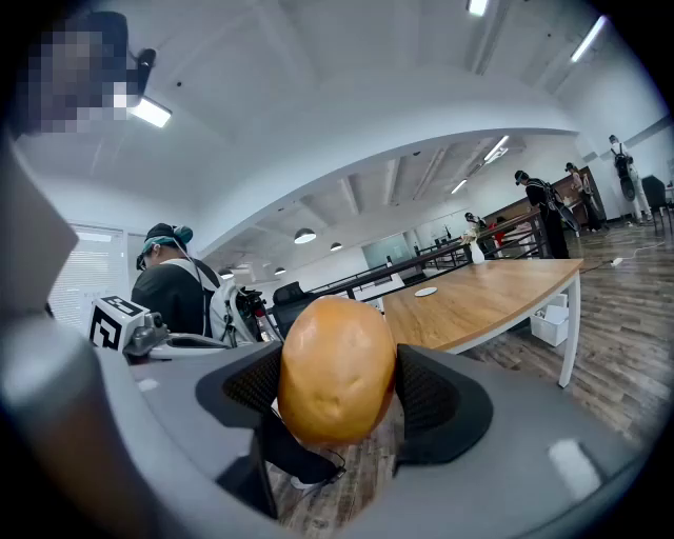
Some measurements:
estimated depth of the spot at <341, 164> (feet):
4.9
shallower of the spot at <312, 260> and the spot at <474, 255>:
spot at <474, 255>
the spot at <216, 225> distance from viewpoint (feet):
6.3
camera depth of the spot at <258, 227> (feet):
14.8
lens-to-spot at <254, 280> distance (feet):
17.2
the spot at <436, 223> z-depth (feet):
18.7
